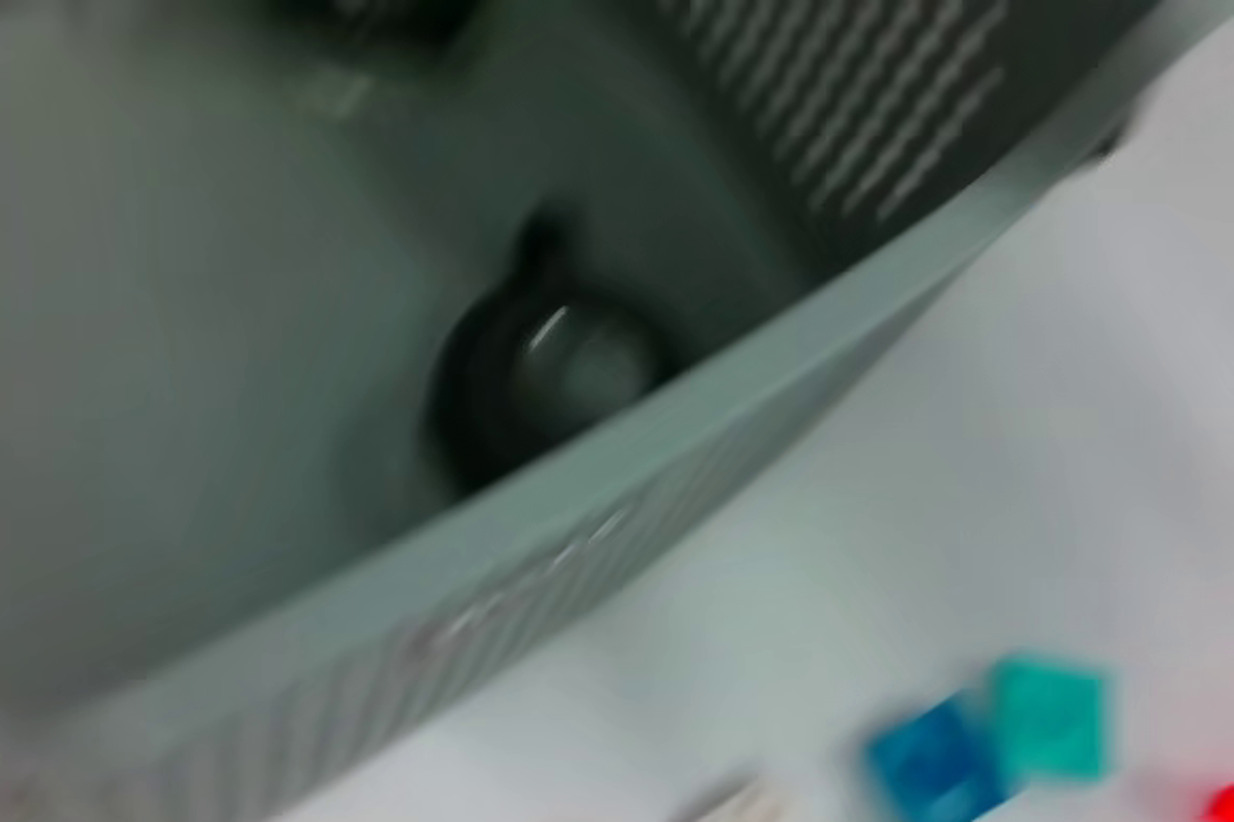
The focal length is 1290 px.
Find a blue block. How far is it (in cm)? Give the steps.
Pixel: (933, 765)
Opposite edges: (910, 721), (970, 821)
Size in the image = √((970 - 910)² + (821 - 721)²) = 117 px
Real size ≈ 3.1 cm
Depth = focal length · real size / size in the image = 1290 · 3.1 / 117 = 34.2 cm
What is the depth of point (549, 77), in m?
0.428
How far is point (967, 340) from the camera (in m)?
0.429
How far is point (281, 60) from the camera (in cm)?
40.5
